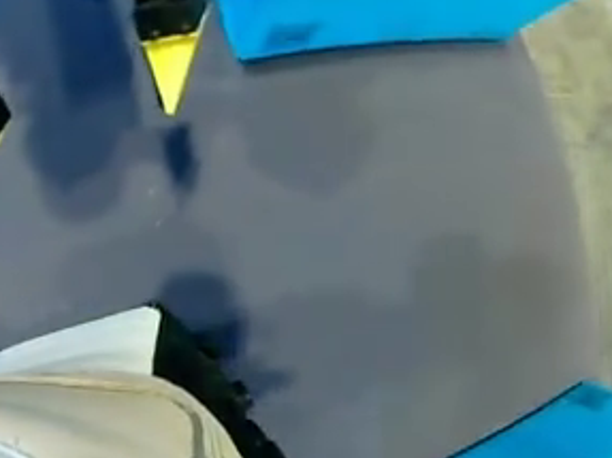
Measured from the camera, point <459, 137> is 41.6 cm away.
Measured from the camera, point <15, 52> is 31.5 cm away.
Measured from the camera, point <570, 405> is 40.2 cm away.
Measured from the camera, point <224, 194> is 35.2 cm away.
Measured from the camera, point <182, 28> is 13.6 cm away.
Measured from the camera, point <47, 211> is 31.4 cm away.
